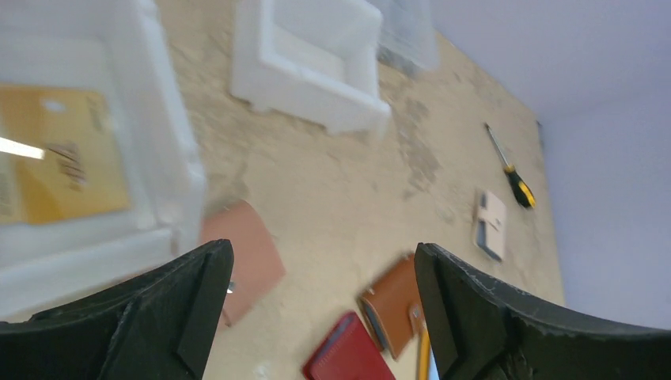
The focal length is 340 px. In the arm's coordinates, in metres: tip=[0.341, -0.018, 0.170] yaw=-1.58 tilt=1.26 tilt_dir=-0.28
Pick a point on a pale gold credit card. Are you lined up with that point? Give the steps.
Pale gold credit card: at (66, 185)
Going straight down, the gripper lands at: (197, 272)
Offset right in the picture ≈ -0.093 m
Offset up in the picture ≈ 0.048 m
Picture right, in the arm's axes = (cos(yaw), sin(yaw)) = (cos(-1.58), sin(-1.58)) = (-0.009, -1.000)
Picture up, in the arm's axes = (-sin(yaw), cos(yaw)) = (1.000, -0.009)
Move = offset right · picture right + offset up · picture up = -0.093 · (-0.009, -1.000) + 0.048 · (1.000, -0.009) = (0.049, 0.093) m
New position = tip + move = (0.341, -0.018) + (0.049, 0.093) = (0.390, 0.075) m
Distance to move = √(0.049² + 0.093²) = 0.105 m
Lined up (within 0.02 m)? 0.105 ≥ 0.02, so no
